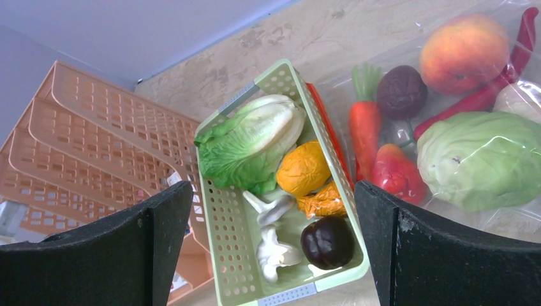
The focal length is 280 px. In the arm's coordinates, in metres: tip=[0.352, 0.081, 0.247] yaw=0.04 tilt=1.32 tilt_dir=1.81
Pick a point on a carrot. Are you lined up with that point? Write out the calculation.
Carrot: pixel (365, 116)
Going straight down, the gripper lands at: (397, 224)
Error right in the image ≈ -0.008 m
Error up in the image ≈ 0.128 m
Image right, in the arm's axes = (cos(yaw), sin(yaw)) = (cos(0.04), sin(0.04)) = (0.999, 0.040)
Image up, in the arm's axes = (-sin(yaw), cos(yaw)) = (-0.040, 0.999)
Move = error right × image right + error up × image up = -0.008 × (0.999, 0.040) + 0.128 × (-0.040, 0.999) = (-0.013, 0.128) m
Target = tip + move = (0.352, 0.081) + (-0.013, 0.128) = (0.339, 0.209) m
Distance to move = √((-0.013)² + 0.128²) = 0.129 m
Lined up (within 0.02 m)? 0.129 ≥ 0.02, so no
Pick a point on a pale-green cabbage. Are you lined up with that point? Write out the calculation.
Pale-green cabbage: pixel (480, 146)
Going straight down, the gripper lands at: (397, 224)
Error right in the image ≈ 0.095 m
Error up in the image ≈ 0.044 m
Image right, in the arm's axes = (cos(yaw), sin(yaw)) = (cos(0.04), sin(0.04)) = (0.999, 0.040)
Image up, in the arm's axes = (-sin(yaw), cos(yaw)) = (-0.040, 0.999)
Move = error right × image right + error up × image up = 0.095 × (0.999, 0.040) + 0.044 × (-0.040, 0.999) = (0.093, 0.048) m
Target = tip + move = (0.352, 0.081) + (0.093, 0.048) = (0.445, 0.129) m
Distance to move = √(0.093² + 0.048²) = 0.105 m
Lined up (within 0.02 m)? 0.105 ≥ 0.02, so no
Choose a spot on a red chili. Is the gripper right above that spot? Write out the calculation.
Red chili: pixel (480, 101)
Going straight down, the gripper lands at: (397, 224)
Error right in the image ≈ 0.107 m
Error up in the image ≈ 0.112 m
Image right, in the arm's axes = (cos(yaw), sin(yaw)) = (cos(0.04), sin(0.04)) = (0.999, 0.040)
Image up, in the arm's axes = (-sin(yaw), cos(yaw)) = (-0.040, 0.999)
Move = error right × image right + error up × image up = 0.107 × (0.999, 0.040) + 0.112 × (-0.040, 0.999) = (0.102, 0.116) m
Target = tip + move = (0.352, 0.081) + (0.102, 0.116) = (0.454, 0.197) m
Distance to move = √(0.102² + 0.116²) = 0.154 m
Lined up (within 0.02 m)? 0.154 ≥ 0.02, so no
